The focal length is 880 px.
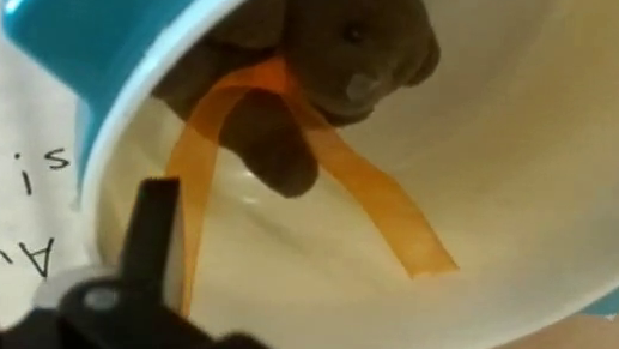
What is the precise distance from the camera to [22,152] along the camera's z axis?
212 millimetres

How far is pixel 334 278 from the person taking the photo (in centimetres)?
20.7

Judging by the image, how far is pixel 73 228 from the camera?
0.779ft

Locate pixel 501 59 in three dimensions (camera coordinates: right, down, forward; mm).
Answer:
(45, -27, 207)

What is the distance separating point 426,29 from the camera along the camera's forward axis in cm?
18.1

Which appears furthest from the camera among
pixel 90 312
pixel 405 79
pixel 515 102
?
pixel 515 102

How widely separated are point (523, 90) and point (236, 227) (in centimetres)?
7.4

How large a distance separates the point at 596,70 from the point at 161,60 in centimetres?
10.6

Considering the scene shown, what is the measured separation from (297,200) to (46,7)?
0.334 feet

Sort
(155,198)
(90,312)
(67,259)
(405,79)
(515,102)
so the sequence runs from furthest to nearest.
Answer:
(67,259)
(515,102)
(405,79)
(155,198)
(90,312)

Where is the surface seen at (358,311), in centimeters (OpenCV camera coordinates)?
(1.1, 3.1, 20.3)

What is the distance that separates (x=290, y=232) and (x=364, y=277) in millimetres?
20

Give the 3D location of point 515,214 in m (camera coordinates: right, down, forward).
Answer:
(0.047, 0.009, 0.203)

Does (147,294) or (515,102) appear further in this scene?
(515,102)

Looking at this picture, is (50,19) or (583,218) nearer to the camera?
(50,19)

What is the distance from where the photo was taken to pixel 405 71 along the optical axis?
180mm

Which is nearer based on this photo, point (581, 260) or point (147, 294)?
point (147, 294)

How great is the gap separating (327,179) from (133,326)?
0.104m

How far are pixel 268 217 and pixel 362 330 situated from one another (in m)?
0.034

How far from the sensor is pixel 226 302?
19.4 cm

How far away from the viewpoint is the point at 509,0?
197 mm

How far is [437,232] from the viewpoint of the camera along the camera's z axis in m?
0.209

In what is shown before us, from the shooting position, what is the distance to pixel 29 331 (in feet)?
0.386
